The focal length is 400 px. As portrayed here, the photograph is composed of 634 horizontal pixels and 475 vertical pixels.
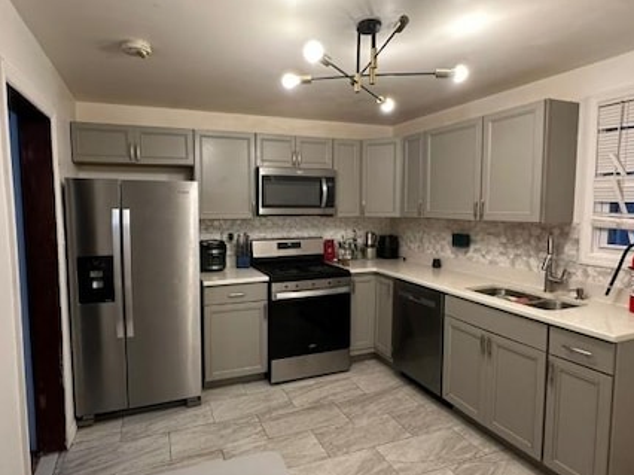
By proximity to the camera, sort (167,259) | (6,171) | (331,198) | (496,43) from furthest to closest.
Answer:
(331,198)
(167,259)
(496,43)
(6,171)

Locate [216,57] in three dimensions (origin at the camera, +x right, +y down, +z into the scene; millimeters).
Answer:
(-607, -1081, 2372)

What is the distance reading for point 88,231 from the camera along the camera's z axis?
103 inches

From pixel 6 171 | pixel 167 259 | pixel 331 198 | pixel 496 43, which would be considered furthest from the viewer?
pixel 331 198

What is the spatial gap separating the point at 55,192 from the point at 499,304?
9.05 ft

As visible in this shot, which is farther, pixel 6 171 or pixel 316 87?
pixel 316 87

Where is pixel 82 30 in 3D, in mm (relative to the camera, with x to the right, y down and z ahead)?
(-1190, -1048, 1965)

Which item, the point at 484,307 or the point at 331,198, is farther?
the point at 331,198

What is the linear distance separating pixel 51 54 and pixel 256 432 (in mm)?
2673

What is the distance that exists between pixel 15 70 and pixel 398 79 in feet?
7.50

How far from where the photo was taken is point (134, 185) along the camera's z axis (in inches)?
106

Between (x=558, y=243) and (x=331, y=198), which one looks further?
(x=331, y=198)

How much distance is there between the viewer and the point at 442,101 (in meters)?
3.54

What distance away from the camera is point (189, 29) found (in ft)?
6.54

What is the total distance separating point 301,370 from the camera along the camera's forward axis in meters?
3.45

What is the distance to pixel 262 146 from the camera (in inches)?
142

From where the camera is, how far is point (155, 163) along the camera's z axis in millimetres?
3315

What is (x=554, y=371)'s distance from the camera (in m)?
2.20

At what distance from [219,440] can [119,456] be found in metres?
0.61

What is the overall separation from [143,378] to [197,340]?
0.45 meters

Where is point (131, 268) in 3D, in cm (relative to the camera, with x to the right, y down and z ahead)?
(-130, 22, 274)

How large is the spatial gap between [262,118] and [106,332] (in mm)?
2399

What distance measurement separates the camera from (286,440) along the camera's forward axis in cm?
262
